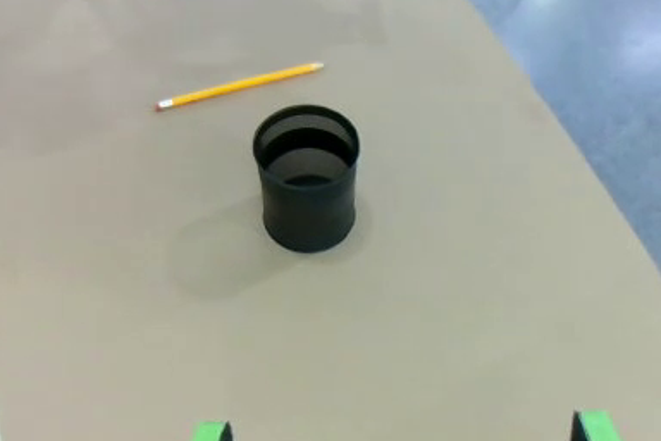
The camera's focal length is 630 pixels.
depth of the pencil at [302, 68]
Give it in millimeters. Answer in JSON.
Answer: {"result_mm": 635}
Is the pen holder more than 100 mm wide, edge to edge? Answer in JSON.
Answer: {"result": false}
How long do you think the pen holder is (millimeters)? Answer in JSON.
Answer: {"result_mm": 123}
